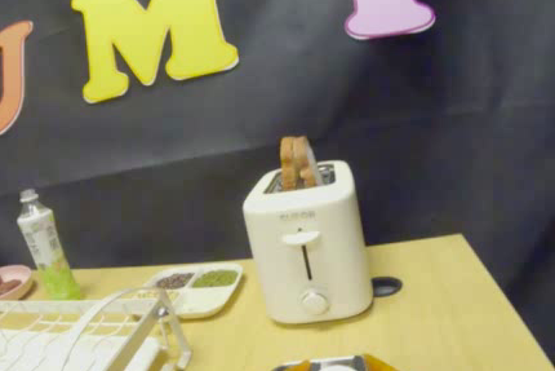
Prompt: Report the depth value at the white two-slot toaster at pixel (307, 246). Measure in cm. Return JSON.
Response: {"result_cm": 42.1}

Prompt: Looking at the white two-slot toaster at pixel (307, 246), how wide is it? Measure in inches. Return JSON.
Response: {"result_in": 4.7}

